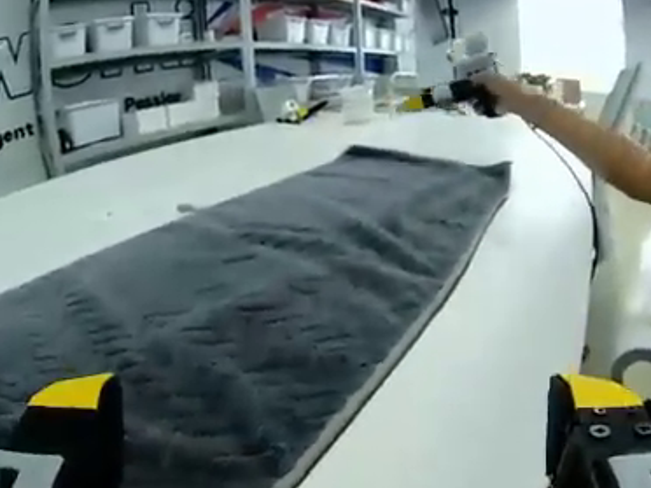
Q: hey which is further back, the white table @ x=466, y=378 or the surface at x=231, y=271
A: The surface at x=231, y=271.
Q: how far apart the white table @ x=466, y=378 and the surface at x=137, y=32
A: Approximately 262.9 cm.
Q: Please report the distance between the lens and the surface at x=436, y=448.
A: Approximately 15.1 cm.
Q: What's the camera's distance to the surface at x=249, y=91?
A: Approximately 250.2 cm.
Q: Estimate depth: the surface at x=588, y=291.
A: Approximately 24.7 cm.
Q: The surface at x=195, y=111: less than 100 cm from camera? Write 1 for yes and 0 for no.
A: 0
